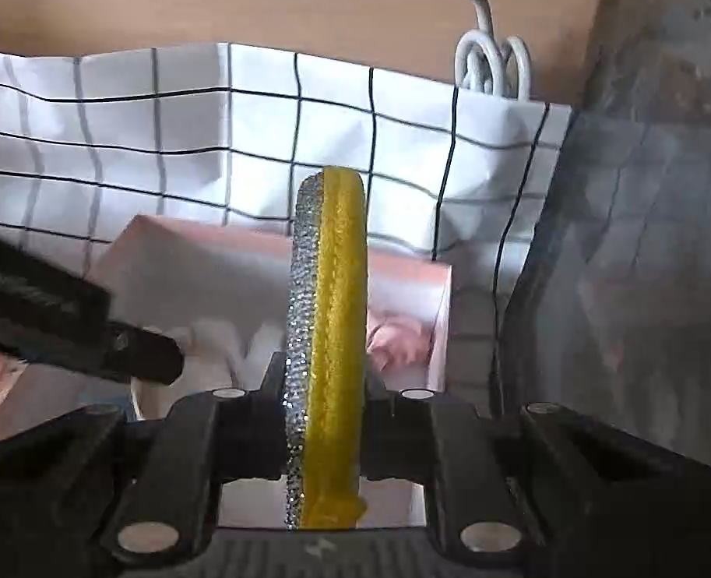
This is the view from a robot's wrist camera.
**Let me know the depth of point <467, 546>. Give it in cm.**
around 5.9 cm

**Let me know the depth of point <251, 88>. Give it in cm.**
around 32.4 cm

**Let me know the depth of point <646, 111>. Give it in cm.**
around 19.9 cm

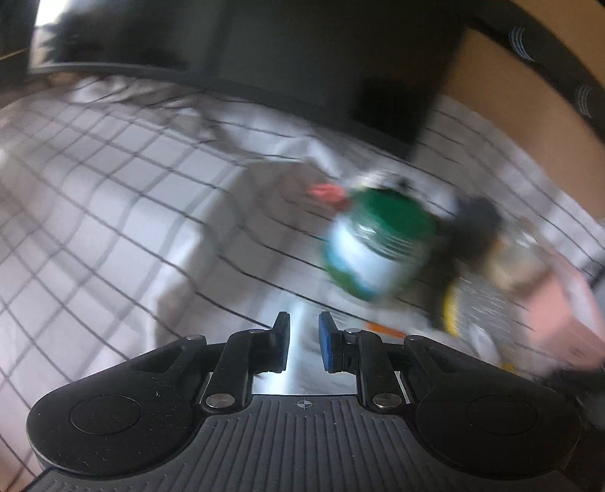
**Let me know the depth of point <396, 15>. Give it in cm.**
around 19.6 cm

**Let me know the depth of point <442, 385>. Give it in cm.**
around 6.1 cm

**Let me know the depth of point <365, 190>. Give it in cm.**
around 21.7 cm

